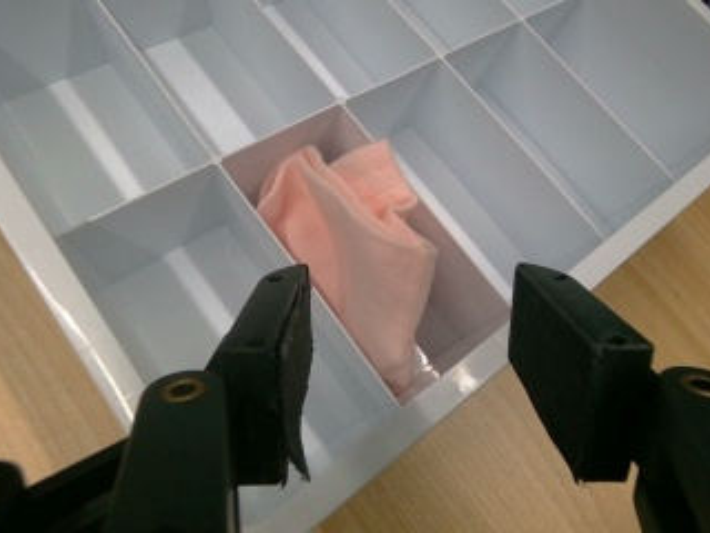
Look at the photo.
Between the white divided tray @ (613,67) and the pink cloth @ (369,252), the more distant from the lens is the white divided tray.
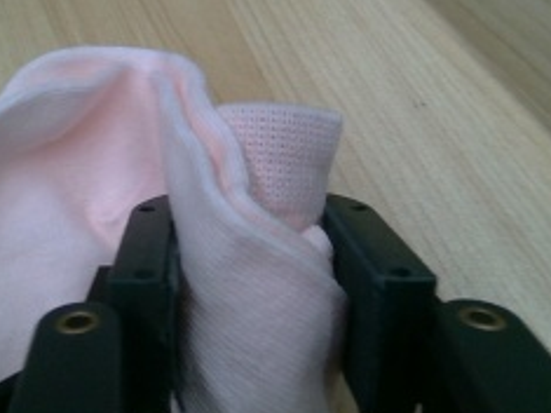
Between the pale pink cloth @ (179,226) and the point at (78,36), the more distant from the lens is the point at (78,36).
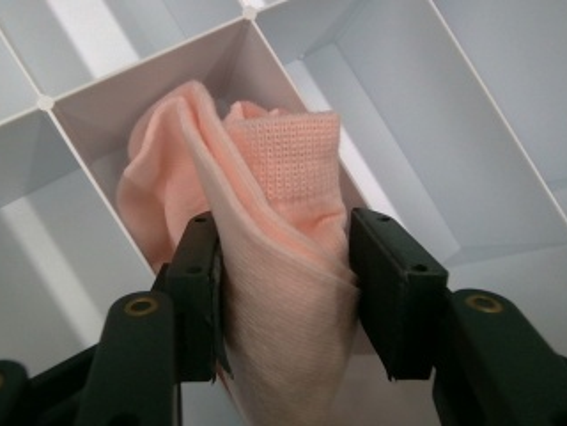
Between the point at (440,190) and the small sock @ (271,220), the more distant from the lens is the point at (440,190).
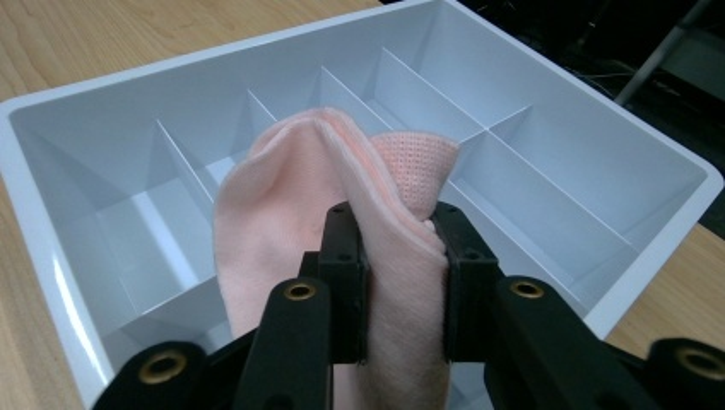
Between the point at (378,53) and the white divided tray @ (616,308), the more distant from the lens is the point at (378,53).
